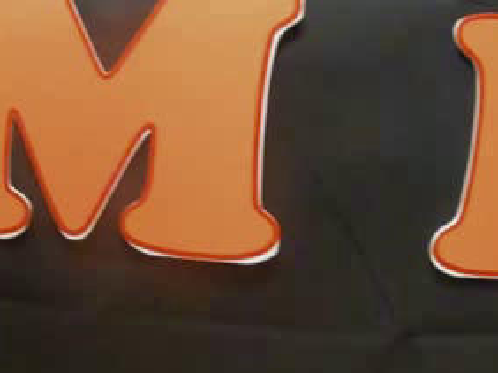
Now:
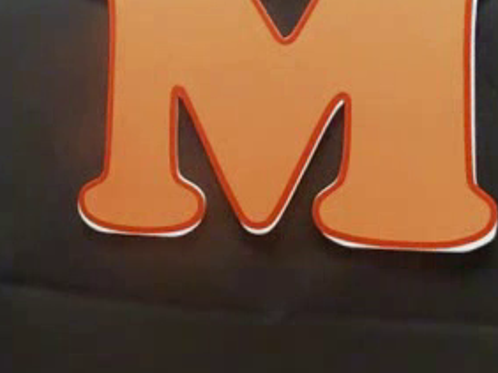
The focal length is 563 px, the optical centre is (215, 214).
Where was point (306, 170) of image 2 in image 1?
[116, 187]
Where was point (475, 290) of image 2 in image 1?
[265, 299]
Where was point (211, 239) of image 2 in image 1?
[35, 242]
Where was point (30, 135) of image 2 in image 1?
out of view
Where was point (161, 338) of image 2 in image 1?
out of view
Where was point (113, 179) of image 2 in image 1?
out of view
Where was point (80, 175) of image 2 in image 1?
out of view
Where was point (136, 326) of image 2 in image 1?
out of view
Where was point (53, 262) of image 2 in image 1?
out of view
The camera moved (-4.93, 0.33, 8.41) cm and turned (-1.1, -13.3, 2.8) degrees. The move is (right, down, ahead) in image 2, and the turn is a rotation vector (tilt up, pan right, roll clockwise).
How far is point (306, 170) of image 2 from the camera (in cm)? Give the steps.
Match in image 1: (116, 187)
Lens distortion: too large to triangulate
Depth by eye: about 47.0 cm
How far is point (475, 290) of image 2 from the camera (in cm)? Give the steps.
Match in image 1: (265, 299)
Lens distortion: too large to triangulate
Depth by eye: about 45.7 cm
